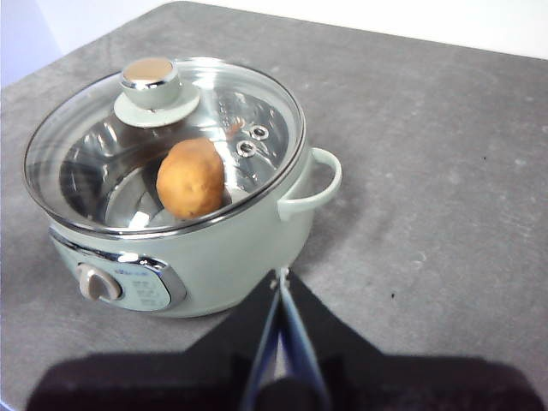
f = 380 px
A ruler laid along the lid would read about 23.1cm.
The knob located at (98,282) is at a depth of 29.5cm.
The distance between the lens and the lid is 38.9cm.
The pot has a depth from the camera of 27.4cm.
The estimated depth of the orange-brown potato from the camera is 35.6cm.
